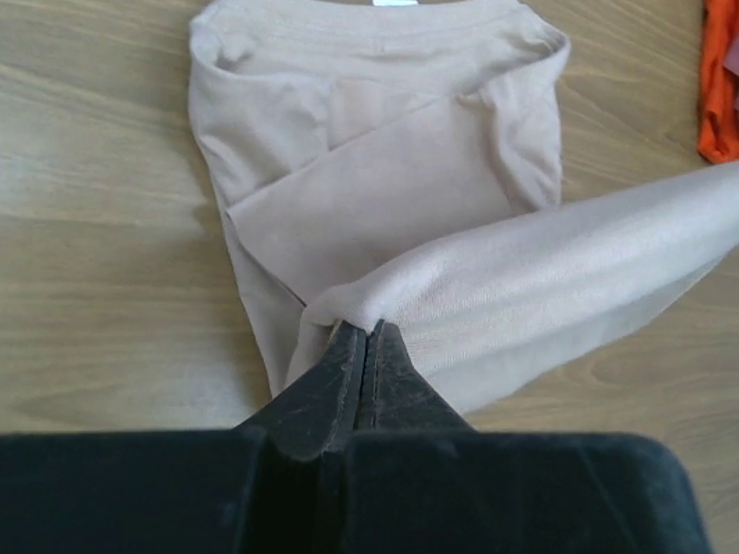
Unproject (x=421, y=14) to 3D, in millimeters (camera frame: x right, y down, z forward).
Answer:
(30, -150, 307)

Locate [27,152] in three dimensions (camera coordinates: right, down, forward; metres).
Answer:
(-0.137, -0.050, 0.221)

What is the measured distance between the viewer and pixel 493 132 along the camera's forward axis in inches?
12.66

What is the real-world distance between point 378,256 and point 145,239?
0.381ft

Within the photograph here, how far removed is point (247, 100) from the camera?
0.801ft

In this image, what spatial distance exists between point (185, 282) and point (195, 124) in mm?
73

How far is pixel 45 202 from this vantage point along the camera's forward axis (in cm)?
22.6

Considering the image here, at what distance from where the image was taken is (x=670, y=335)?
0.474m

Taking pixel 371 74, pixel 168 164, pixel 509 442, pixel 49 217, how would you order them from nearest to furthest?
1. pixel 509 442
2. pixel 49 217
3. pixel 168 164
4. pixel 371 74

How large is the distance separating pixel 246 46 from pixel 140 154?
7.2cm

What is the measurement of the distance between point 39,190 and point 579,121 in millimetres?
339

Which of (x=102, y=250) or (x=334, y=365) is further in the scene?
(x=102, y=250)

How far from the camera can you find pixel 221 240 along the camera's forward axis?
0.265 metres

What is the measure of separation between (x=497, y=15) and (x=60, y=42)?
24.6 centimetres

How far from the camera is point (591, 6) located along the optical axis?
381 millimetres

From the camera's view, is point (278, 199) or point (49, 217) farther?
point (278, 199)

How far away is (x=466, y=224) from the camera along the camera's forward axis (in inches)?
12.65

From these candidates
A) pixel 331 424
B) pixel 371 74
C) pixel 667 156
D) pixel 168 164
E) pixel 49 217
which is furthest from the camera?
pixel 667 156

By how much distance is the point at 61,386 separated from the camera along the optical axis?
0.775ft

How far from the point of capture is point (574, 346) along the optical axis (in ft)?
0.673

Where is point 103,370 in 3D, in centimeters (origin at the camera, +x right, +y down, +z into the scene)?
(-11.7, 4.1, 24.4)

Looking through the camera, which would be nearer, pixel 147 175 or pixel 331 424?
pixel 331 424

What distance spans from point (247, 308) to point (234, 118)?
0.295 ft
